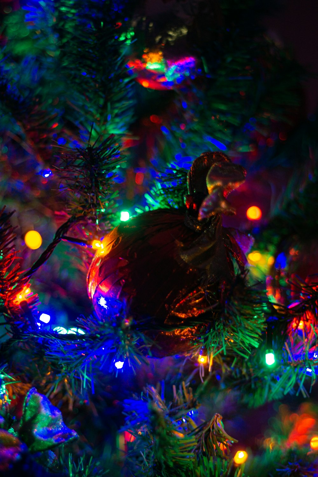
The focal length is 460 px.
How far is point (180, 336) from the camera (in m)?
0.244
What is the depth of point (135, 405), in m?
0.280
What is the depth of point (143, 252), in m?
0.237
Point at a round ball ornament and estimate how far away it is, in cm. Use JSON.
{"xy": [173, 261], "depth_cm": 23.4}
